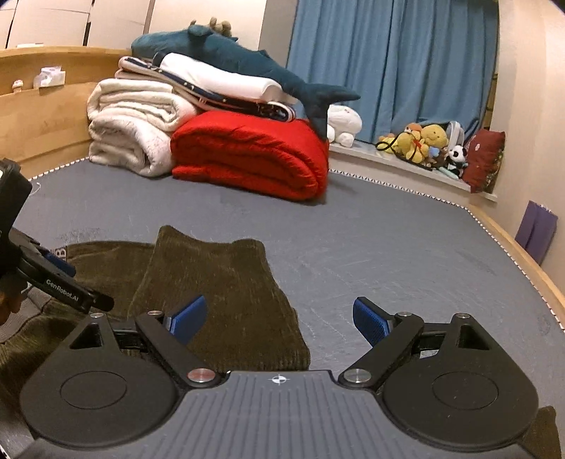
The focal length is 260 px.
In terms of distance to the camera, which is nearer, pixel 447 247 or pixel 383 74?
pixel 447 247

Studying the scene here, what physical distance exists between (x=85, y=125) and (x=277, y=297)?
122.1 centimetres

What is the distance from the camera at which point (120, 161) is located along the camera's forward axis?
0.945 metres

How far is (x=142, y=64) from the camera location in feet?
2.687

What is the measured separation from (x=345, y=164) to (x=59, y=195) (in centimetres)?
127.2

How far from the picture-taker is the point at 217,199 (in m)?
0.797

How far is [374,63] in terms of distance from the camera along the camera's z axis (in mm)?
1498

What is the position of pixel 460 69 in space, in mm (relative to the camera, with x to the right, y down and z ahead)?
(1351, -1255, 1322)

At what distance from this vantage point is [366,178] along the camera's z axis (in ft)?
4.205

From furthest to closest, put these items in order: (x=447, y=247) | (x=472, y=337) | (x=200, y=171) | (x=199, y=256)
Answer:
(x=200, y=171) → (x=447, y=247) → (x=199, y=256) → (x=472, y=337)

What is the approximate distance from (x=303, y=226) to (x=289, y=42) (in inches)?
60.04

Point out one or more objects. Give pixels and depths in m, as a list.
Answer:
- plush shark (229, 58): 0.878 m
- rolled red quilt (251, 155): 0.808 m

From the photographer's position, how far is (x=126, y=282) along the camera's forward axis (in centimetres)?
39.5

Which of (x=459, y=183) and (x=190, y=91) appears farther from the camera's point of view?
(x=459, y=183)

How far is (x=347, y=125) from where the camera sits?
124.7cm

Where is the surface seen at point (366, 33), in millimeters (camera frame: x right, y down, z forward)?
(619, -1450, 1388)

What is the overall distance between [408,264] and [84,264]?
714mm

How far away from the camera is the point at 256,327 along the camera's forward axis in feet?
1.137
